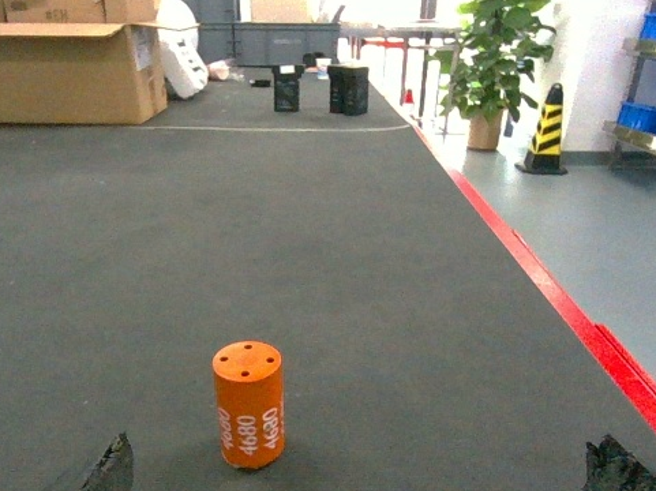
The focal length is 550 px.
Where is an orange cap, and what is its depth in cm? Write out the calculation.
Pixel: (250, 407)
Edge pixels: (244, 340), (256, 467)
Size in pixels = sqrt((256 - 244)**2 + (467 - 340)**2) = 128 px
Actual size ~ 8.8 cm
Depth = focal length * actual size / size in pixels = 550 * 8.8 / 128 = 37.8 cm
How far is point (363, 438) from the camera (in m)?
0.402
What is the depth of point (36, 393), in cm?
45.3
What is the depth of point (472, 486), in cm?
36.1
